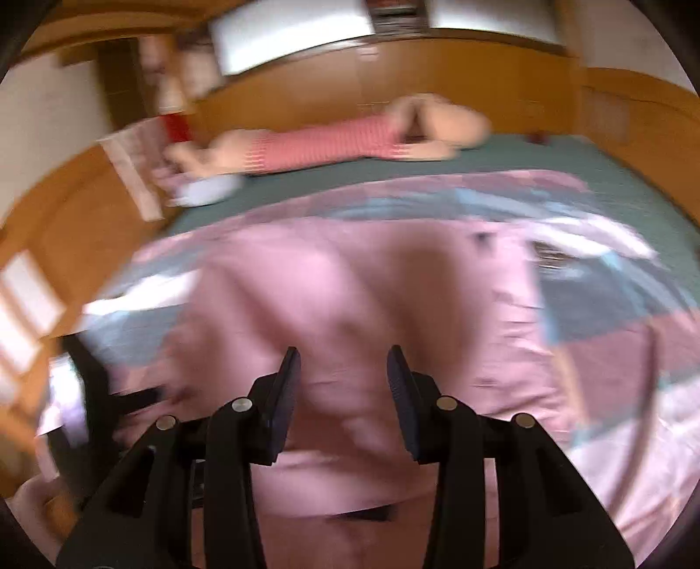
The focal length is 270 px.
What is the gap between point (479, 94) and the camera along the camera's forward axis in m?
0.863

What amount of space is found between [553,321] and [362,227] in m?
0.265

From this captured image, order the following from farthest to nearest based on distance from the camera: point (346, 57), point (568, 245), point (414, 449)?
1. point (346, 57)
2. point (568, 245)
3. point (414, 449)

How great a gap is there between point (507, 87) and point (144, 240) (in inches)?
64.53

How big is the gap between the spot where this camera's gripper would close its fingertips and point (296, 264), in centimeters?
15.5

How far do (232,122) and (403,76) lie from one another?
2.731 ft

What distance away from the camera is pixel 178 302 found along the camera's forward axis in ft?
1.632

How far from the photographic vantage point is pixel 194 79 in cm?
85.4

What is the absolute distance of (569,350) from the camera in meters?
0.226

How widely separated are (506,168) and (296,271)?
71.7 centimetres

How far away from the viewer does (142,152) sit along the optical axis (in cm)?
70.4

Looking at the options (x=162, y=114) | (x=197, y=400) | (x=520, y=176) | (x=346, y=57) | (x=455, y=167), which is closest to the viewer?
(x=197, y=400)

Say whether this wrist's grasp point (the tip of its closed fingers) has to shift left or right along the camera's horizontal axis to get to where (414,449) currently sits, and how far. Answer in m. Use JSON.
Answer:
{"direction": "right", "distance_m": 0.019}

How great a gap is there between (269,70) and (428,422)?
1.349 m

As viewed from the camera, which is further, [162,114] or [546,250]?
[162,114]

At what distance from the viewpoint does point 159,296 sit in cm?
51.0

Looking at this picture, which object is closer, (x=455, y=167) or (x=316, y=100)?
(x=455, y=167)

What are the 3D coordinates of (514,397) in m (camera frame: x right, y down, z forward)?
(0.152, 0.101, 0.193)

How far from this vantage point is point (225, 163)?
896 mm

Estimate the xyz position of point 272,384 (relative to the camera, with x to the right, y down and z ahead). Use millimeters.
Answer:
(-26, 35, 89)

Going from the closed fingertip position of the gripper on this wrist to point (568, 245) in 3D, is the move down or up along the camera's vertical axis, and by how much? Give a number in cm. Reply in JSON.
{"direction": "up", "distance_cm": 10.5}

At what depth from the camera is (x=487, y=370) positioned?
0.726 feet

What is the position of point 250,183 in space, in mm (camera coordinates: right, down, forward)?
(-403, -428, 1020)

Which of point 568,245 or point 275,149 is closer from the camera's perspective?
point 568,245

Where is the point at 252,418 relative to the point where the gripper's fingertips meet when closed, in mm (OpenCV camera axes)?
(-29, 3, -59)

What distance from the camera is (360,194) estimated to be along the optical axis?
25.69 inches

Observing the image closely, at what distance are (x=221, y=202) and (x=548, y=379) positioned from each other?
108.6 cm
